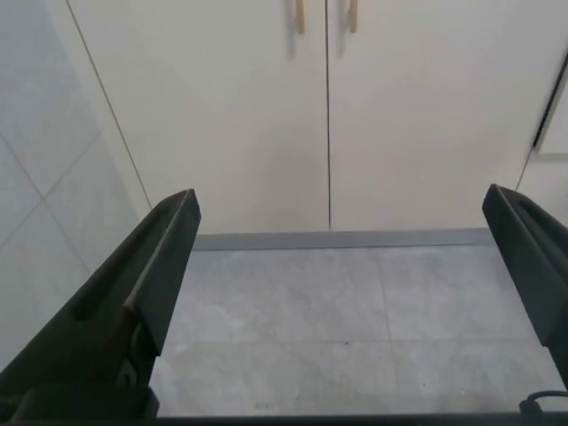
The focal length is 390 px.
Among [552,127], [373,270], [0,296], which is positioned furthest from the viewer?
[373,270]

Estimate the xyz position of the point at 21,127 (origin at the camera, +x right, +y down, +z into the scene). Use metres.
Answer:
(-0.374, -0.123, 0.582)

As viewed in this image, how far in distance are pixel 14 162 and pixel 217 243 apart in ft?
1.781

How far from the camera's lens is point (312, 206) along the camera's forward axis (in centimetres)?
88.5

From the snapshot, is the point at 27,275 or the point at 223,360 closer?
the point at 27,275

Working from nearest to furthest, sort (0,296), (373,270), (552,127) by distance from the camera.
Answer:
1. (0,296)
2. (552,127)
3. (373,270)

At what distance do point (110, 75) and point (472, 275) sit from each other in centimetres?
89.9

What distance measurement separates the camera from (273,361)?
2.629 ft

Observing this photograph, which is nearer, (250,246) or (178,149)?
(178,149)

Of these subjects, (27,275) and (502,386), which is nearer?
(27,275)

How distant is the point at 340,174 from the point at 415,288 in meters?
0.346

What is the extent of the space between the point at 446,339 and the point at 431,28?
24.20 inches

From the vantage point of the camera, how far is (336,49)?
64.7 cm

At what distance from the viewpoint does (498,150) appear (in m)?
0.754

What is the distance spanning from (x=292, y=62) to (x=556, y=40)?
1.458 feet

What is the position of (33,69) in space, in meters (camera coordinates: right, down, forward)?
(-0.373, -0.215, 0.607)

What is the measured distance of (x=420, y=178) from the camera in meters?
0.813

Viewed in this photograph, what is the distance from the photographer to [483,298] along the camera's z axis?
0.871m

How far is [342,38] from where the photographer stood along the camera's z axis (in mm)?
635

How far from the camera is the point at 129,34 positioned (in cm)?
65.3

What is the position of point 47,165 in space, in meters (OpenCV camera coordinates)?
(-0.367, -0.075, 0.632)

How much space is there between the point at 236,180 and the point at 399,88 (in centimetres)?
38.0

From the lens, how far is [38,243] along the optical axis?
0.607 meters
